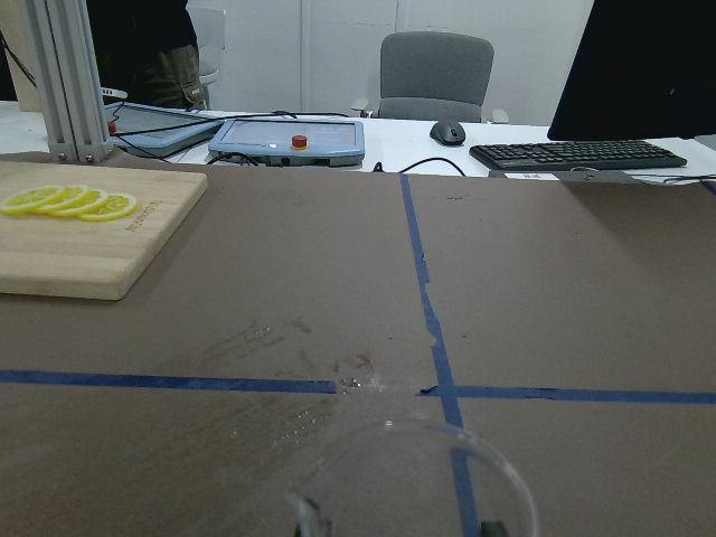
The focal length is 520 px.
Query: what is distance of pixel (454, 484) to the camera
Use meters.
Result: ~0.268 meters
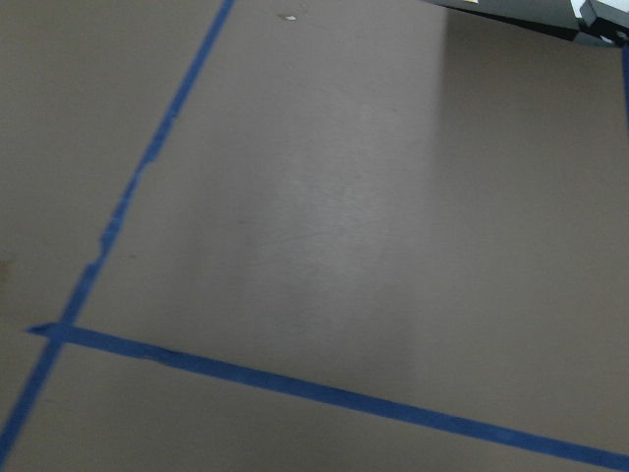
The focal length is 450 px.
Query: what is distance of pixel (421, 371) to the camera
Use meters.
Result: ~0.294 meters
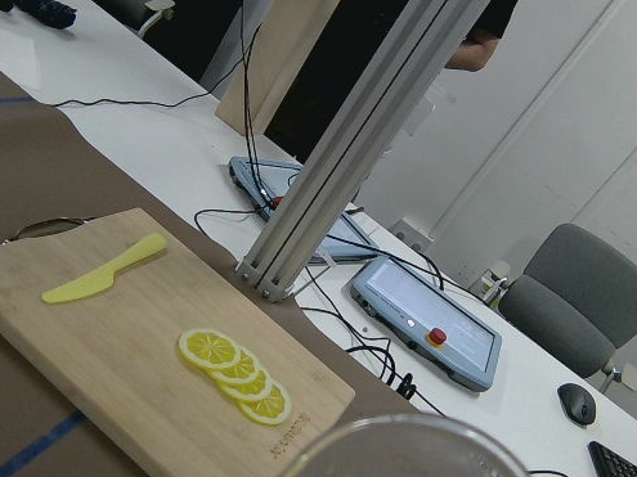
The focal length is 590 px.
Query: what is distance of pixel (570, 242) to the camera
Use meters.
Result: ~2.047 meters
